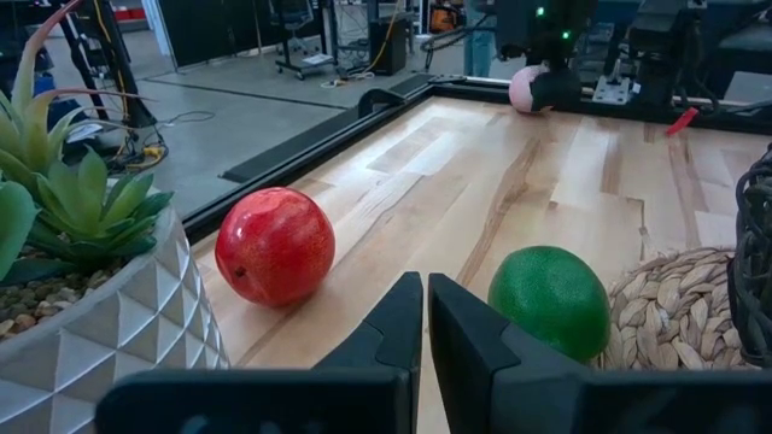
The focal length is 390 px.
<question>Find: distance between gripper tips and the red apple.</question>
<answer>Looks like 16.3cm.</answer>
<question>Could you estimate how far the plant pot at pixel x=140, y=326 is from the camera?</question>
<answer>15.5cm from the camera.</answer>
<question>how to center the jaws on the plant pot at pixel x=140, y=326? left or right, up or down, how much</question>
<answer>Move 11.0cm to the left and 3.7cm down to align with the plant pot at pixel x=140, y=326.</answer>
